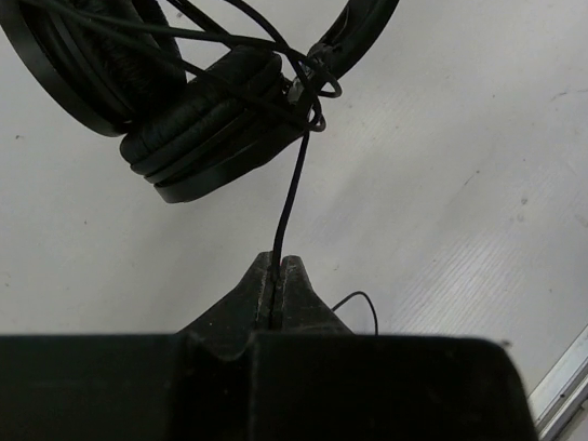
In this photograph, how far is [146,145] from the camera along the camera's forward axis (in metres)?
0.168

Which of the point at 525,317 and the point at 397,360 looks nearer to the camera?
the point at 397,360

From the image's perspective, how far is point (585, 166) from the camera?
1.227ft

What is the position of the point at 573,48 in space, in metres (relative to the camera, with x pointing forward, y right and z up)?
(0.384, 0.257, 0.159)

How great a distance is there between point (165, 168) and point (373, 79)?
284 mm

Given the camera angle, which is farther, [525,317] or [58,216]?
[58,216]

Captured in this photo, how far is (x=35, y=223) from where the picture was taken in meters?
0.423

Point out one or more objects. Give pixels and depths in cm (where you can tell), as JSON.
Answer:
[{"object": "black headphones", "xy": [175, 94], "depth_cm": 16.8}, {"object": "thin cord", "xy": [294, 186]}]

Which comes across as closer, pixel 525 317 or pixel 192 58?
pixel 525 317

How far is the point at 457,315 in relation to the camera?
0.375 m

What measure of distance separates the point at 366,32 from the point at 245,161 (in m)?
0.072

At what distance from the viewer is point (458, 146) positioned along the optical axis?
0.387 metres

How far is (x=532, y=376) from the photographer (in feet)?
1.194

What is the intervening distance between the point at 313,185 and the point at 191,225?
0.122 metres

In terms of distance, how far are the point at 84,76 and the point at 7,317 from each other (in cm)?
37.2

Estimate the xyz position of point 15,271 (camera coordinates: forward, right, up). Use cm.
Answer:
(42.1, -27.7, -5.1)

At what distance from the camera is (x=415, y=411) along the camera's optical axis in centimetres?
3.1

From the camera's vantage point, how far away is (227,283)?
1.307 ft
